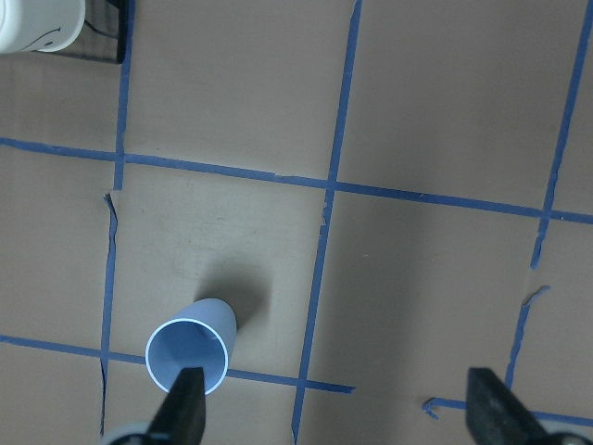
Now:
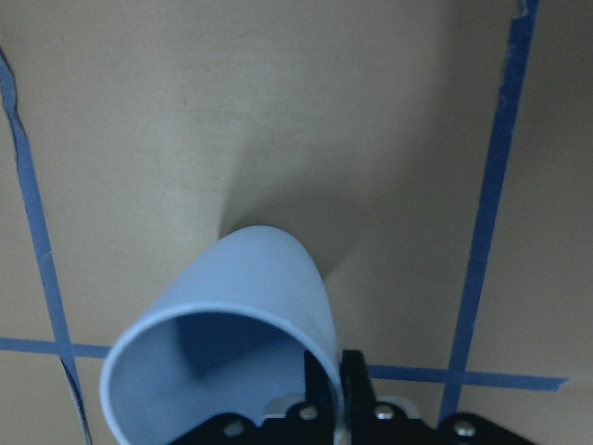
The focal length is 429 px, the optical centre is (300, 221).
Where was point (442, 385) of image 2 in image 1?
[295, 387]
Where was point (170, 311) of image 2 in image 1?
[178, 320]
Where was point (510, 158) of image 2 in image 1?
[322, 278]
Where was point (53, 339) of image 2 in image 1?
[99, 348]
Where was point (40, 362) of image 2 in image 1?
[88, 361]
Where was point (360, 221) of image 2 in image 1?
[260, 299]
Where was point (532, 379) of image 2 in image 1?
[338, 386]
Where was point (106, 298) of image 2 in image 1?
[133, 327]
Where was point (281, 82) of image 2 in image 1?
[230, 238]
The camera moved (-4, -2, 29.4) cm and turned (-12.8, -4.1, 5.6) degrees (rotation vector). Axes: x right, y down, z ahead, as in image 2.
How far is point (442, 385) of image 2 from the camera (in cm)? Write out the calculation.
Same point in image 1: (295, 387)
Lens distortion: small
With the camera's turn undone = (295, 387) rotated by (12.8, 4.1, -5.6) degrees = (336, 283)
Shift in x = 336 − 442 = -106 px
Pixels from centre = 336 − 300 = 36 px
Depth = (focal length × move right − pixels from centre × move ahead) / shift = (429 × (-4) − 36 × 29.4) / (-106) = (-1716 − 1058.4) / (-106) = -2774.4 / (-106) = 26.2 cm
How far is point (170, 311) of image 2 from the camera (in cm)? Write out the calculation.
Same point in image 1: (178, 320)
Lens distortion: small
With the camera's turn undone = (178, 320) rotated by (12.8, 4.1, -5.6) degrees = (219, 231)
Shift in y = 231 − 311 = -80 px
Pixels from centre = 231 − 221 = 10 px
Depth = (focal length × move down − pixels from centre × move ahead) / shift = (429 × (-2) − 10 × 29.4) / (-80) = (-858 − 294) / (-80) = -1152 / (-80) = 14.4 cm
